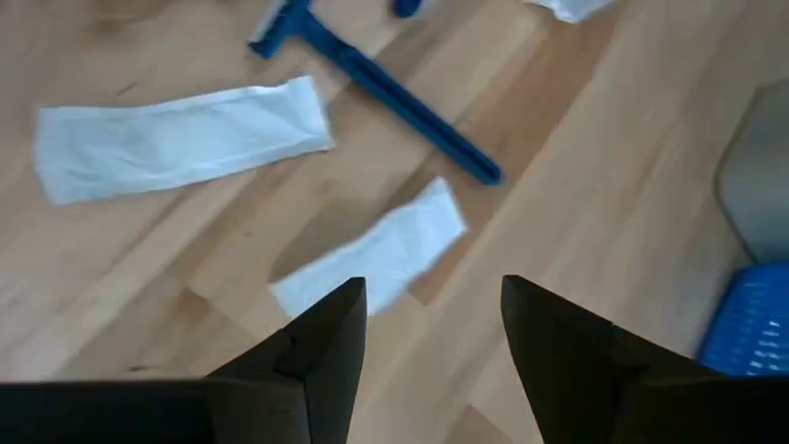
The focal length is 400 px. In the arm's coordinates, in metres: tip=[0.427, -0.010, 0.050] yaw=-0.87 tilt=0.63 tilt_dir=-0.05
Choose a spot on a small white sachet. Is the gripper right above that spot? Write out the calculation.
Small white sachet: at (396, 252)
Spot straight below the gripper: (371, 279)
Error right in the picture ≈ 0.010 m
Error up in the picture ≈ 0.011 m
Picture right, in the arm's axes = (cos(yaw), sin(yaw)) = (cos(-0.87), sin(-0.87)) = (0.645, -0.764)
Picture up, in the arm's axes = (-sin(yaw), cos(yaw)) = (0.764, 0.645)
Move = error right * picture right + error up * picture up = 0.010 * (0.645, -0.764) + 0.011 * (0.764, 0.645) = (0.015, -0.001) m
Goal = tip + move = (0.427, -0.010) + (0.015, -0.001) = (0.442, -0.011) m
Length of the move = sqrt(0.015^2 + (-0.001)^2) = 0.015 m
Lined up (within 0.02 m)? 0.015 < 0.02, so yes
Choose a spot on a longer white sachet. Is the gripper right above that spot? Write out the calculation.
Longer white sachet: at (114, 152)
Spot straight below the gripper: (371, 279)
Error right in the picture ≈ -0.085 m
Error up in the picture ≈ 0.040 m
Picture right, in the arm's axes = (cos(yaw), sin(yaw)) = (cos(-0.87), sin(-0.87)) = (0.645, -0.764)
Picture up, in the arm's axes = (-sin(yaw), cos(yaw)) = (0.764, 0.645)
Move = error right * picture right + error up * picture up = -0.085 * (0.645, -0.764) + 0.040 * (0.764, 0.645) = (-0.024, 0.091) m
Goal = tip + move = (0.427, -0.010) + (-0.024, 0.091) = (0.403, 0.081) m
Length of the move = sqrt((-0.024)^2 + 0.091^2) = 0.094 m
Lined up (within 0.02 m)? 0.094 >= 0.02, so no
